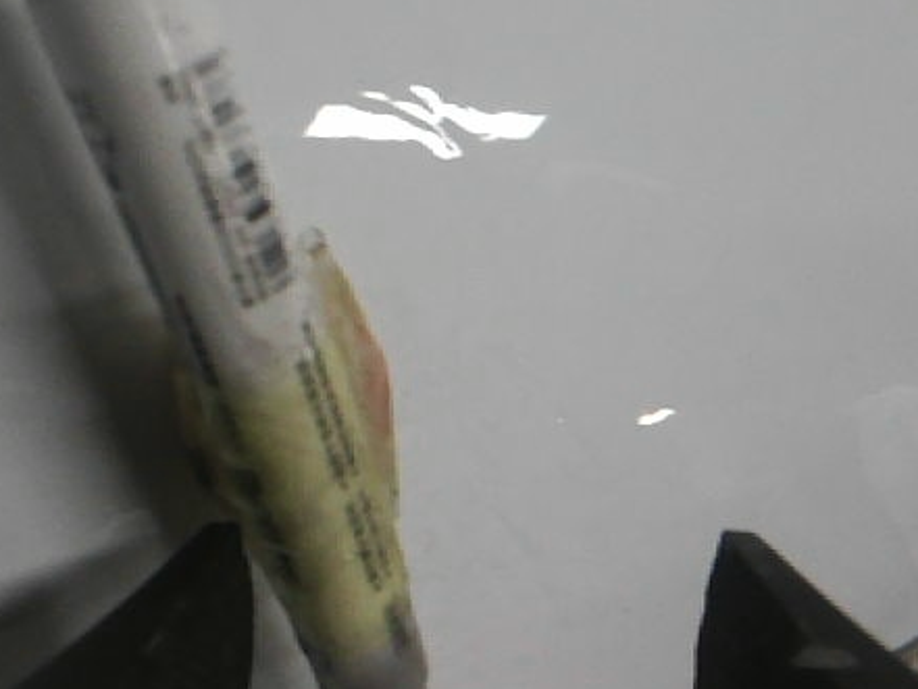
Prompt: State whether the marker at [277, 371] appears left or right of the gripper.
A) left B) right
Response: A)

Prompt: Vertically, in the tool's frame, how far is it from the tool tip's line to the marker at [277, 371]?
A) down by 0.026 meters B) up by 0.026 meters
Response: B)

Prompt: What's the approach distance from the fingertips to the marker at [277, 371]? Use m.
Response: 0.005 meters

